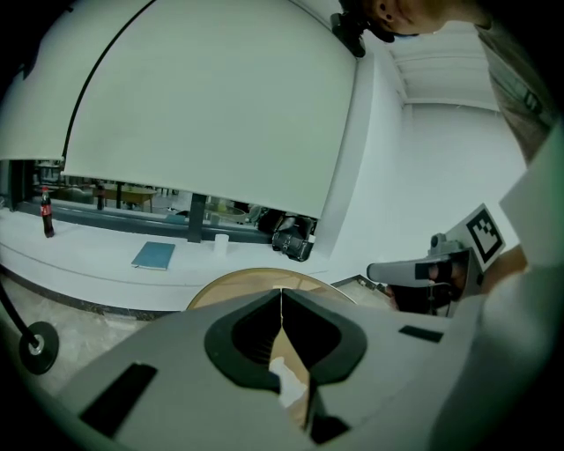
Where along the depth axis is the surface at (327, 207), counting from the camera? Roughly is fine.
107 centimeters.
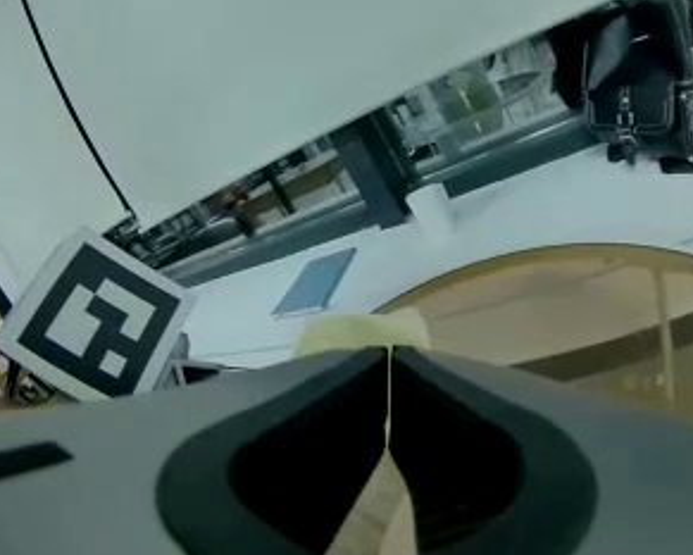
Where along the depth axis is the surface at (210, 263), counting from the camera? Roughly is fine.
135 centimeters.
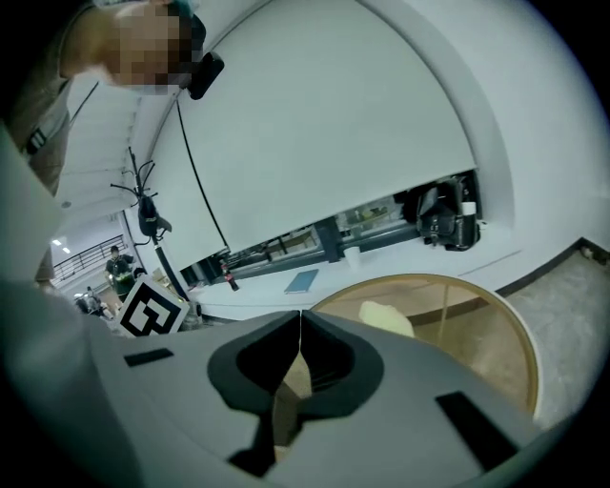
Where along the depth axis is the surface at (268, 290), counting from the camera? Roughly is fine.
93 centimeters.
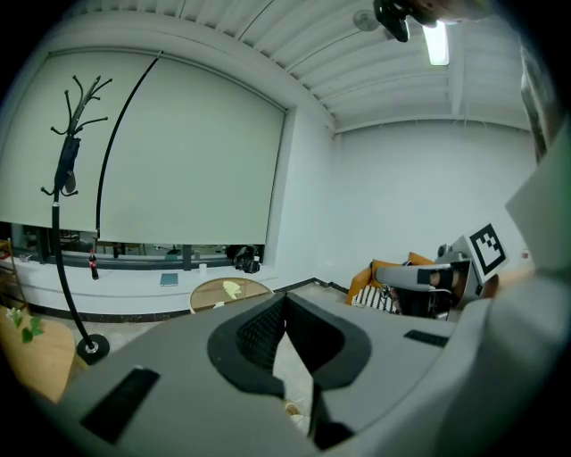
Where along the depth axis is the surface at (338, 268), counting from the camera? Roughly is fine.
208 centimeters.
